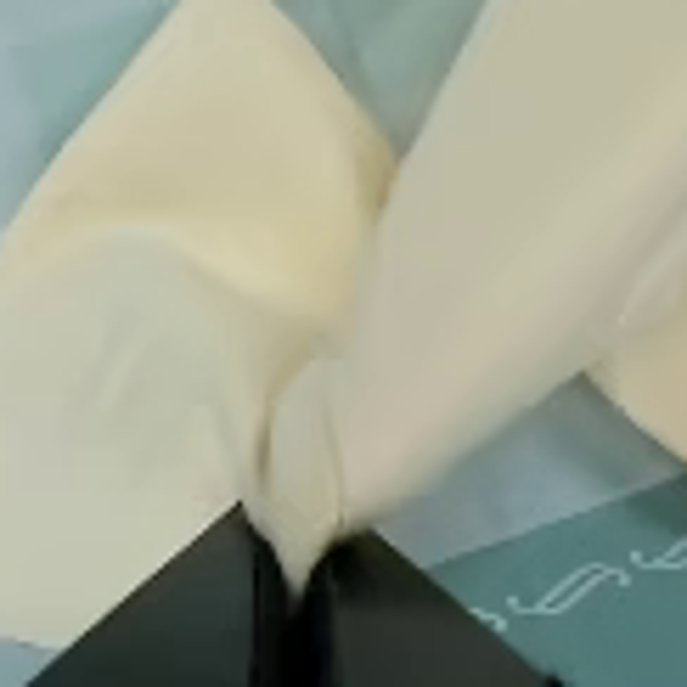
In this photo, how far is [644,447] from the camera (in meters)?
0.357

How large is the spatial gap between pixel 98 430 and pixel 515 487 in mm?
109

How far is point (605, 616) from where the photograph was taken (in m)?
0.357

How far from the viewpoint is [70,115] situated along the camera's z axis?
0.328 m

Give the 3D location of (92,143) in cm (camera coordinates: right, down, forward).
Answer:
(-6.0, -4.8, 32.1)

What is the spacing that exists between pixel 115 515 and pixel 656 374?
14.3 centimetres

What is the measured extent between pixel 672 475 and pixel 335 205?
117 mm

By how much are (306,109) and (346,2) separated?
0.033 m

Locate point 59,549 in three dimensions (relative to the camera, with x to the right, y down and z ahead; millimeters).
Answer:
(-67, 49, 318)

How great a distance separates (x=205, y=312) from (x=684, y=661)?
6.30 inches

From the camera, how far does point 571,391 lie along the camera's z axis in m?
0.353

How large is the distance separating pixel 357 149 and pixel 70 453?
0.327 feet

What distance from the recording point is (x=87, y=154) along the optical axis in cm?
32.1

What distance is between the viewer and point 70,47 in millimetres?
327

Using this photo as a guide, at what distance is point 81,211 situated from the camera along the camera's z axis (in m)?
0.320

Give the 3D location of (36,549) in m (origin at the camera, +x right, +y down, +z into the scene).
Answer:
(-0.072, 0.049, 0.318)

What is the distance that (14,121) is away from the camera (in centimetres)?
32.6

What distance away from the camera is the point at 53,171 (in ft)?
1.053
